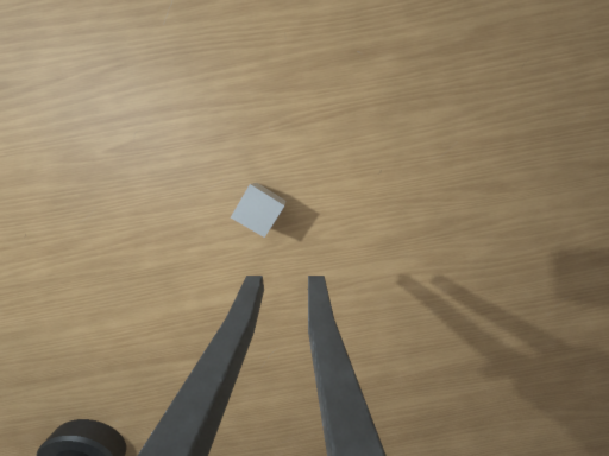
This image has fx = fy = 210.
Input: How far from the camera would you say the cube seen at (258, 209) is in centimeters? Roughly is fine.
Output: The camera is 17 cm from the cube seen at (258, 209).
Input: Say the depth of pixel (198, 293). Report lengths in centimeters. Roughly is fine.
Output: Roughly 23 cm.
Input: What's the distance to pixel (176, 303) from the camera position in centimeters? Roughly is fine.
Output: Pixel (176, 303) sits about 23 cm away.
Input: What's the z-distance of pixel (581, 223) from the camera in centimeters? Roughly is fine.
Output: About 23 cm.
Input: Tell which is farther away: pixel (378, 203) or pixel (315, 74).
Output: Pixel (378, 203) is the more distant one.
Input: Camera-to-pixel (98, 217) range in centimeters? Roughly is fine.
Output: The depth is 20 cm.
